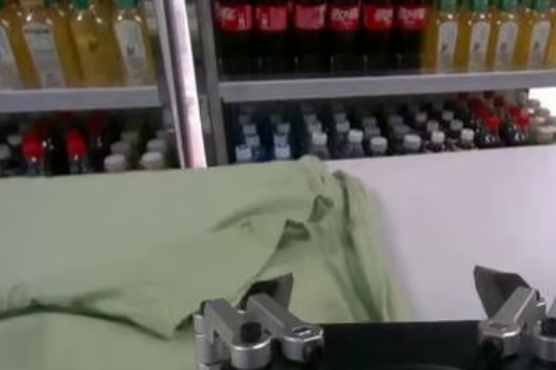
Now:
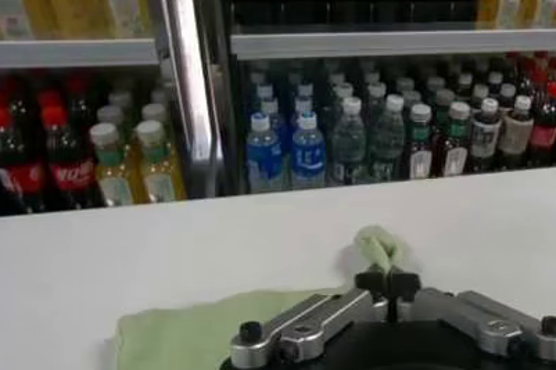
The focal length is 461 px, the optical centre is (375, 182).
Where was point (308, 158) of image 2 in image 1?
hidden
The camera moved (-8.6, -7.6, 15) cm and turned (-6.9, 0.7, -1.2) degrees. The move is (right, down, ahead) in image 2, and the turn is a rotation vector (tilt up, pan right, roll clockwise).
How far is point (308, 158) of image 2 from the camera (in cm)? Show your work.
Same point in image 1: hidden, so can't triangulate
Depth ≈ 71.7 cm
